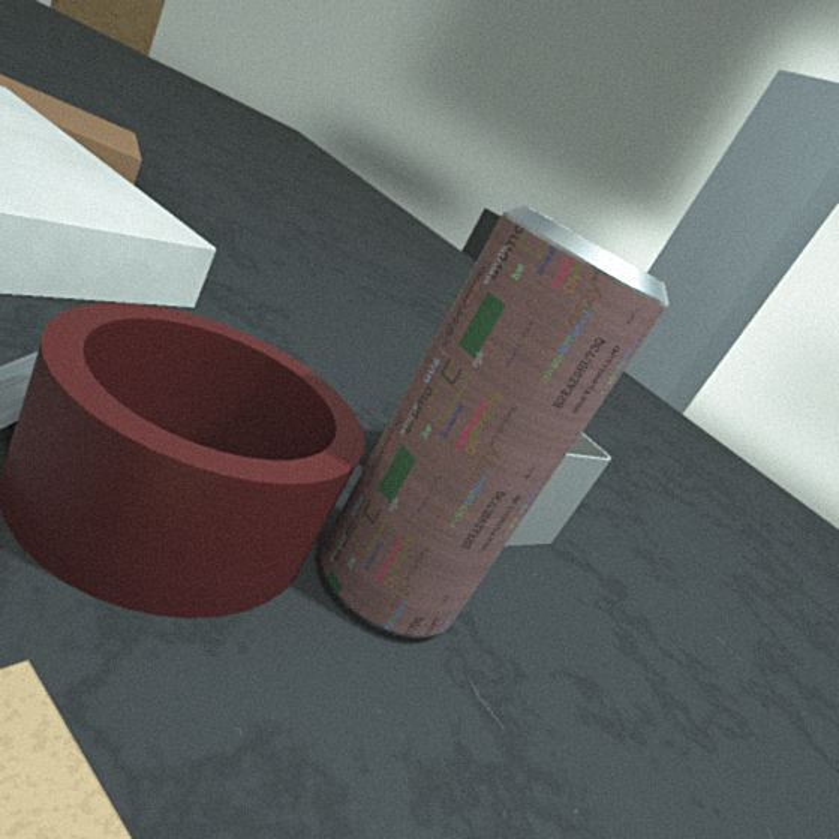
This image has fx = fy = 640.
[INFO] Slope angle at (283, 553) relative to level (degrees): 90
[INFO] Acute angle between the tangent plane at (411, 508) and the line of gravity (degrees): 0
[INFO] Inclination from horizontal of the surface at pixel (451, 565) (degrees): 90
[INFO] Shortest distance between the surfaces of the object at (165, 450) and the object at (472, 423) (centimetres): 0.4
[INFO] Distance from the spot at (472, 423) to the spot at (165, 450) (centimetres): 7.9
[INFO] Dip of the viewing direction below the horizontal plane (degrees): 21
